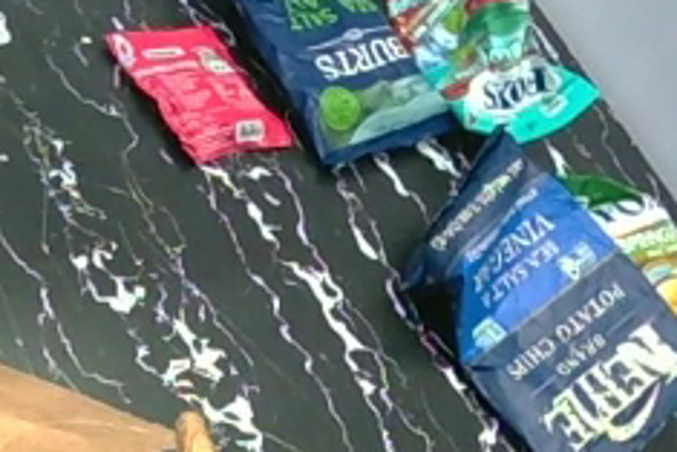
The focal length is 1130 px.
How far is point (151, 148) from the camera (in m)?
0.655
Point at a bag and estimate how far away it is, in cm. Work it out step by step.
Pixel: (551, 318)
Edge pixels: (446, 203), (649, 435)
Apparent span = √((649 - 446)² + (435 - 203)²) = 308 px
True span ≈ 18.3 cm
Depth = focal length × true span / apparent span = 1130 × 18.3 / 308 = 67.1 cm
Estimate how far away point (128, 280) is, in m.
0.591
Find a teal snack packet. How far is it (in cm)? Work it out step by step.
Pixel: (468, 35)
Edge pixels: (439, 90), (531, 19)
Apparent span = √((531 - 439)² + (90 - 19)²) = 116 px
True span ≈ 8.2 cm
Depth = focal length × true span / apparent span = 1130 × 8.2 / 116 = 79.9 cm
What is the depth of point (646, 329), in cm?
69.3
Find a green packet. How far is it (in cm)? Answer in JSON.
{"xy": [632, 217], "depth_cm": 75.1}
